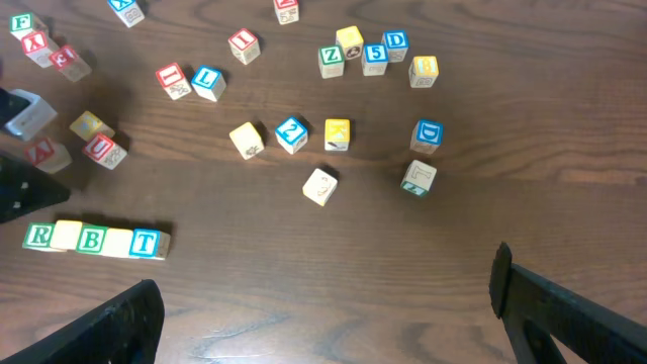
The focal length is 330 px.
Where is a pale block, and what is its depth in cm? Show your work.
Position in the image: (246, 138)
Edges: (239, 127), (256, 154)
Span in the image = √((256 - 239)² + (154 - 127)²) = 32 px
Real span ≈ 3.9 cm
Distance = focal length × real span / span in the image = 330 × 3.9 / 32 = 40.2 cm
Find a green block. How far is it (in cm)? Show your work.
Position in the image: (93, 233)
Edges: (88, 252), (95, 225)
Span in the image = √((95 - 88)² + (252 - 225)²) = 28 px
Real span ≈ 3.0 cm
Distance = focal length × real span / span in the image = 330 × 3.0 / 28 = 35.4 cm
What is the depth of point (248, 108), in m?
0.451
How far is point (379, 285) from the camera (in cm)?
38.2
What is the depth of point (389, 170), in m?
0.426
